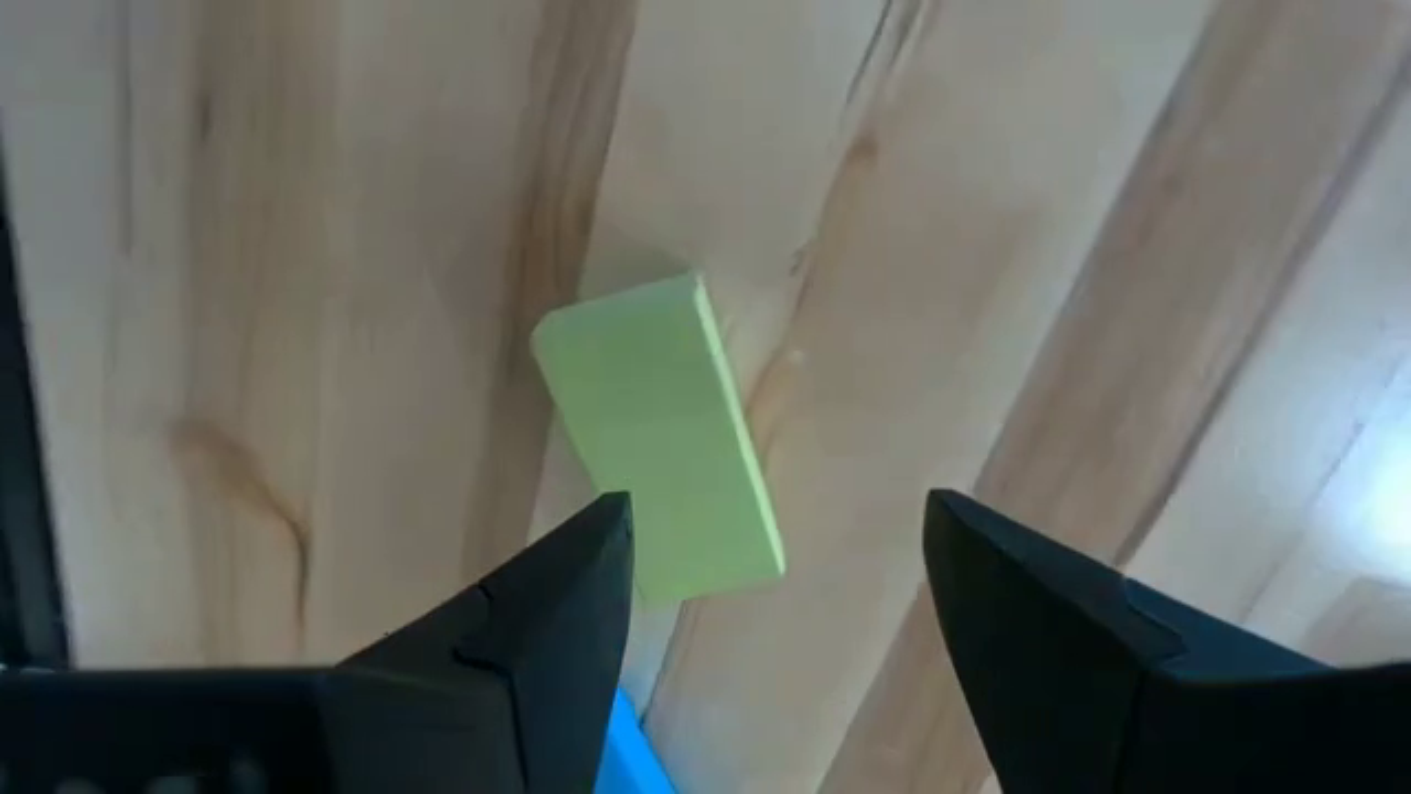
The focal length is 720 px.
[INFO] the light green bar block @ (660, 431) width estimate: 3 cm.
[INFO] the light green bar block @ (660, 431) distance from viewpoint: 12 cm.
